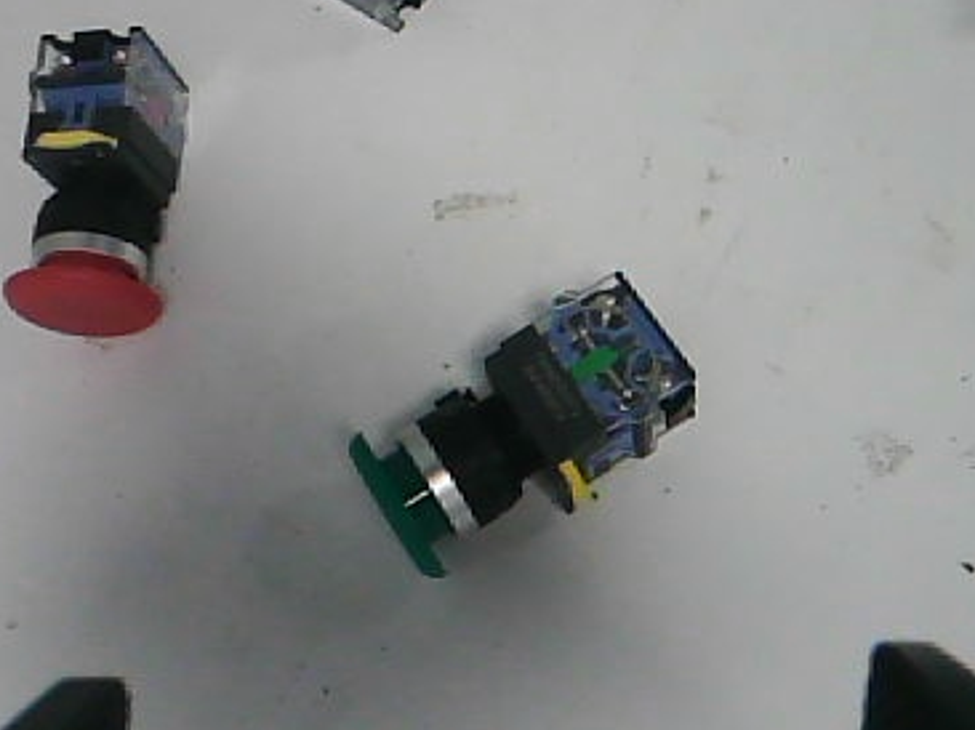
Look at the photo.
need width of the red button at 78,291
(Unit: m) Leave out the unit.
0.04
